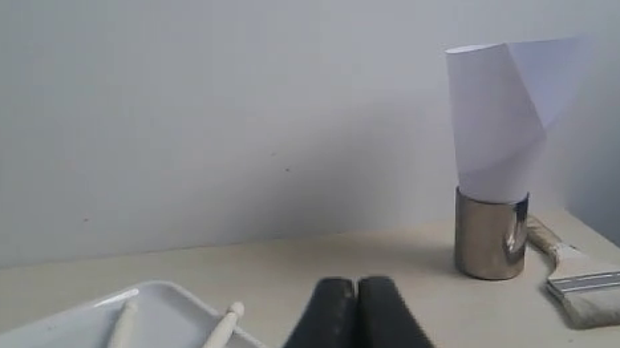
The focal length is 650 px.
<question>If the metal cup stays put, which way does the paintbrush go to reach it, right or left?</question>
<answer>left</answer>
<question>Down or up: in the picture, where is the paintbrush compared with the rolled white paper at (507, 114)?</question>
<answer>down</answer>
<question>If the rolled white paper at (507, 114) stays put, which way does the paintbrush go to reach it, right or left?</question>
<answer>left</answer>
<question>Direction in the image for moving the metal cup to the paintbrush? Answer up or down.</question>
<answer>down</answer>
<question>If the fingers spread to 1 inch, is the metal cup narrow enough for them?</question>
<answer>no</answer>
